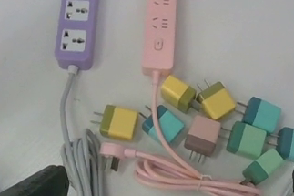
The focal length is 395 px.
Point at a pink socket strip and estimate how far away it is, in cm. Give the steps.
Pixel: (162, 7)
Endpoints: (147, 8), (177, 10)
Size in the image = sqrt((177 - 147)^2 + (10 - 8)^2) = 30 px
True size ≈ 4.4 cm
Depth = focal length * true size / size in the image = 395 * 4.4 / 30 = 57.9 cm
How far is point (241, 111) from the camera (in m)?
0.574
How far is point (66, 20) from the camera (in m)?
0.565
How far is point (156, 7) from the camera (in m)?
0.571
